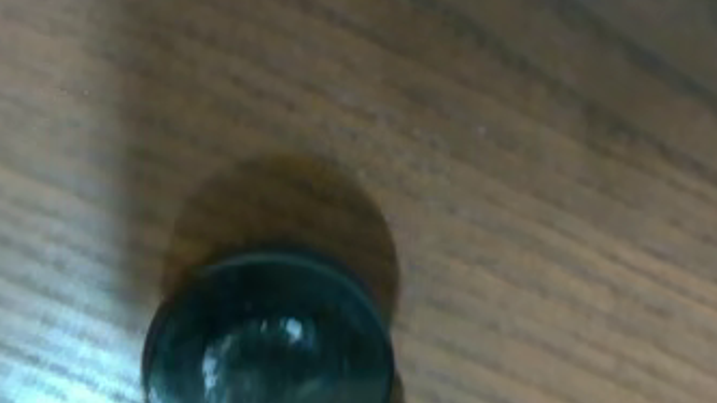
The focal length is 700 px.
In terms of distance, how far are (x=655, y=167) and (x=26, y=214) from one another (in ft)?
0.42

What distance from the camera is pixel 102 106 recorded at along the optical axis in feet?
0.44

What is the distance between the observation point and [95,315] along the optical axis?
0.14m

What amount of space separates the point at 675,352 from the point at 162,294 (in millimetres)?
110

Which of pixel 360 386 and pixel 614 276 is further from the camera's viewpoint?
pixel 614 276

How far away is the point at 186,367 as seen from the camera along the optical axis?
0.12 m

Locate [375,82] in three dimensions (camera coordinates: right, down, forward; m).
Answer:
(0.003, -0.023, 0.139)

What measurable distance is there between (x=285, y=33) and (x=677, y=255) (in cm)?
9.4

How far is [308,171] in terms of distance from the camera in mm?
140

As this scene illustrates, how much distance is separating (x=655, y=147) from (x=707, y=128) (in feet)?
0.04

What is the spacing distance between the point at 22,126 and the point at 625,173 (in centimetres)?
12.1

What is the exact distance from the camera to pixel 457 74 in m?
0.14

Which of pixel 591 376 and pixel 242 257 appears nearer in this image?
pixel 242 257

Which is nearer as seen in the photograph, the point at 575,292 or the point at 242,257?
the point at 242,257

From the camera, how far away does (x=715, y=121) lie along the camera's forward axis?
0.487ft

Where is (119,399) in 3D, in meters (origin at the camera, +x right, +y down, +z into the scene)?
(-0.050, 0.041, 0.140)

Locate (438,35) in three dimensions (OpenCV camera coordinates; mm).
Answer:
(15, -32, 140)

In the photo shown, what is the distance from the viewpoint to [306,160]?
0.14 metres

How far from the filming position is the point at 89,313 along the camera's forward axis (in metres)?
0.14

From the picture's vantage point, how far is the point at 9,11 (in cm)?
13.0

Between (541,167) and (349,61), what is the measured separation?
4.4cm
